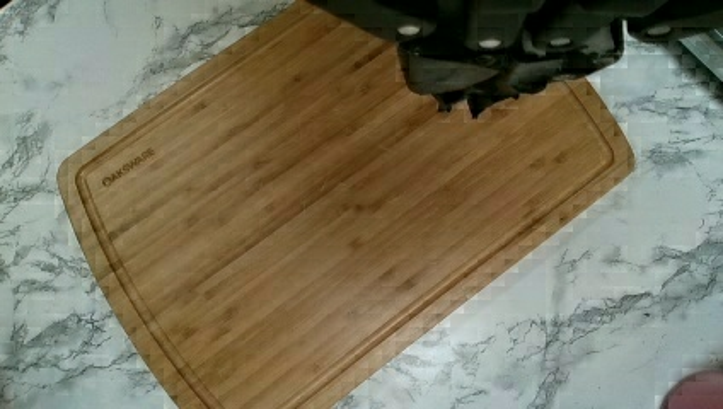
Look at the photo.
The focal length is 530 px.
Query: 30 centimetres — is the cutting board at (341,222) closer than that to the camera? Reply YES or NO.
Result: NO
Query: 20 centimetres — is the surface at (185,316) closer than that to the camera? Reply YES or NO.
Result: NO
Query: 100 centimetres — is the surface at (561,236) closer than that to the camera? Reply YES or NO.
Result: YES
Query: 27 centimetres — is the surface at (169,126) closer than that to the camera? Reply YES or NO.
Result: NO
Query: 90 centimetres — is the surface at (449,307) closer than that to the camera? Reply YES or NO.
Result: YES
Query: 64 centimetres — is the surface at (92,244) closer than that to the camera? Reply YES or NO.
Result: YES
